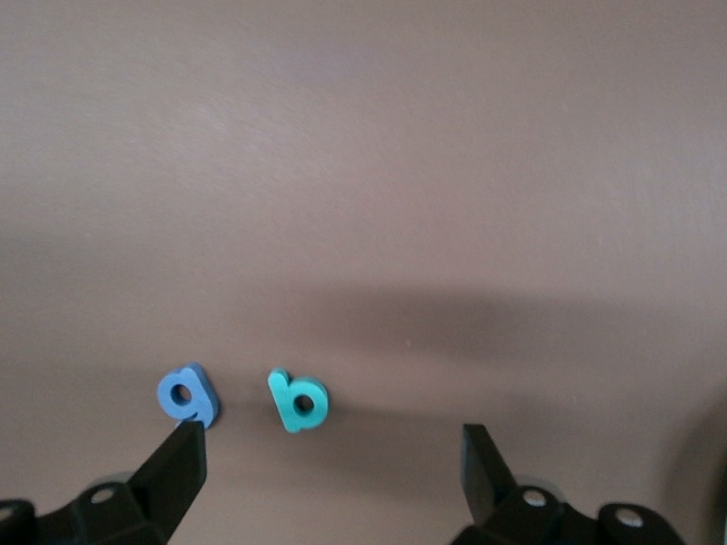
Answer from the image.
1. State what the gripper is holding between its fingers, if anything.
Nothing
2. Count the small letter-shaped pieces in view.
Two letter-shaped pieces
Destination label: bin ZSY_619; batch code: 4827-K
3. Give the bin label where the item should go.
The item should go in bin ZSY_619.
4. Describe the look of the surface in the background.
It is a plain, smooth pinkish-brown surface with a soft sheen and some blurry shadows.
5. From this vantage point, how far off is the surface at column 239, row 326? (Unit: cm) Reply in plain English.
The camera is 22.0 centimeters from the surface at column 239, row 326.
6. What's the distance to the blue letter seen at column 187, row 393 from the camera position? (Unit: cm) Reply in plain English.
I'd say 22.3 centimeters.
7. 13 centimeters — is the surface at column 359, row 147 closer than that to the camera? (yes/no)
no
